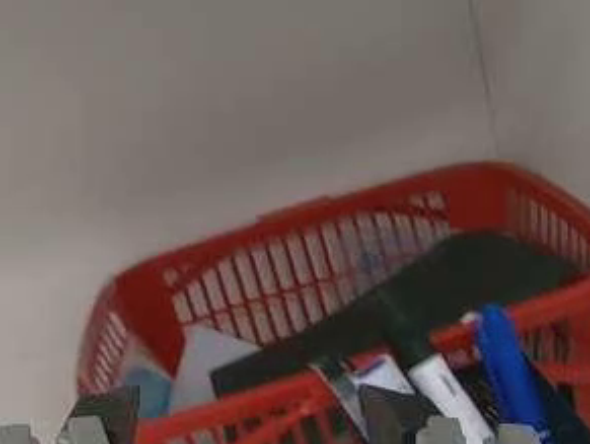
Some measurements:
Can you tell how far the blue pen near column 503, row 367 is from the camera (cm)?
30.3 cm.
If I'm looking through this camera, how far away is the point at column 209, row 380 (cm)?
46.2 cm.
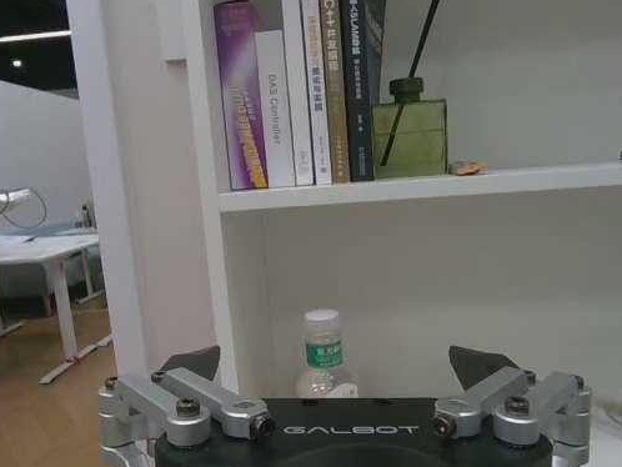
Can you tell how far the small bottle near column 320, row 353 is from the camera (cm)?
53.7 cm.
If I'm looking through this camera, how far away is the point at column 407, row 382 (cm)?
76.8 cm.
